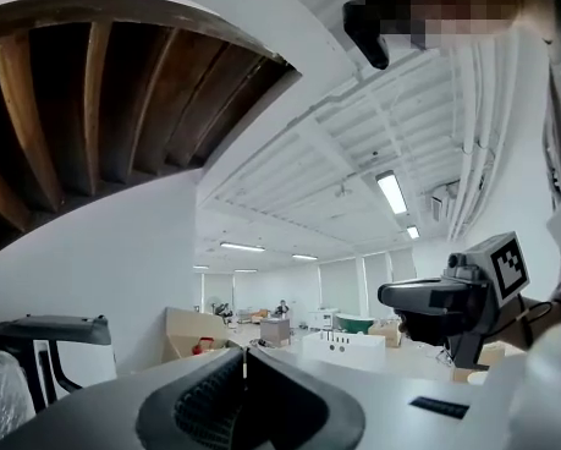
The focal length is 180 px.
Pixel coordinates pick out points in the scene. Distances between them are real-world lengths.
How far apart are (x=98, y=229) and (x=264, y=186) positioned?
1.91 m

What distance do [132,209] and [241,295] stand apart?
19.353 feet

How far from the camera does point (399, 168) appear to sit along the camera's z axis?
2.13m

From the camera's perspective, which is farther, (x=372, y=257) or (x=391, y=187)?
(x=372, y=257)

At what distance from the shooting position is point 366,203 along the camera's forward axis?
3115 mm

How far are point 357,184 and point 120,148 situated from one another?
2198 millimetres

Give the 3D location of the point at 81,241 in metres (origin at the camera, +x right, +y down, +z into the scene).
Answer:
(-1.326, 0.051, 0.812)

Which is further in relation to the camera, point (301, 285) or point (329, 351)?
point (301, 285)

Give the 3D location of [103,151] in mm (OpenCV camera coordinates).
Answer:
(-1016, -502, 785)

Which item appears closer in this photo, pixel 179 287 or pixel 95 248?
pixel 95 248

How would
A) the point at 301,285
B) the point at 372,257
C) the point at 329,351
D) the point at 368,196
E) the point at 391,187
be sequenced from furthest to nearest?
the point at 301,285 > the point at 372,257 > the point at 329,351 > the point at 368,196 > the point at 391,187

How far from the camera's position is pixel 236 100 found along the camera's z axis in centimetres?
119.6

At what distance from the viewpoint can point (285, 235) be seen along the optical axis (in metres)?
4.12

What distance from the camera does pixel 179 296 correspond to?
4.244 ft

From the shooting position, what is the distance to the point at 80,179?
728mm

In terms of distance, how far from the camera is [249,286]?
6.42 meters

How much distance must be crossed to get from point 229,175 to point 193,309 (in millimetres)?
1305

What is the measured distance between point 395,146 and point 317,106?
0.82 meters

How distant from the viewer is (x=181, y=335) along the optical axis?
108.1cm

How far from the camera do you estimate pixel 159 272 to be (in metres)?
1.22

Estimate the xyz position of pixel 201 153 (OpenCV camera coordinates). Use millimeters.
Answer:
(-727, -705, 1634)

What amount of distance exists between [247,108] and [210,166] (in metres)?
0.62

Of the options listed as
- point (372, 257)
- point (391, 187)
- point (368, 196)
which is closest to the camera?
point (391, 187)
